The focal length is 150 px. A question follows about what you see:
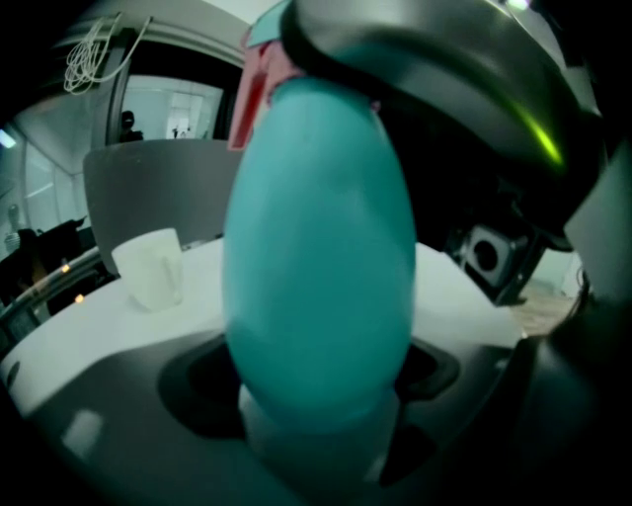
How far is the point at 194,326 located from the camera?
10.9cm

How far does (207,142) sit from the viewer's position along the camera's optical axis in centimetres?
24.4

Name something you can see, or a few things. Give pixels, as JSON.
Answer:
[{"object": "teal spray bottle", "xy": [316, 258]}]

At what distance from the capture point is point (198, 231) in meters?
0.29

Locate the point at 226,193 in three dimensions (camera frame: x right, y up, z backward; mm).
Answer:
(-232, 153, -325)

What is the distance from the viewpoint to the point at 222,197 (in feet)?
1.05

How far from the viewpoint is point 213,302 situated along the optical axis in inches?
5.56

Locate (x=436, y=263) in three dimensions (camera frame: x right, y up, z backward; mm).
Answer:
(216, -18, -231)

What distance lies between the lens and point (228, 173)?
313 mm

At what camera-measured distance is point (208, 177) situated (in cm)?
27.5

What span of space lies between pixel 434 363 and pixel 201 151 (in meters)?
0.46

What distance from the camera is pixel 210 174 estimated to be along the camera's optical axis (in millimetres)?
277

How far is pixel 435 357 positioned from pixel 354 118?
0.359ft
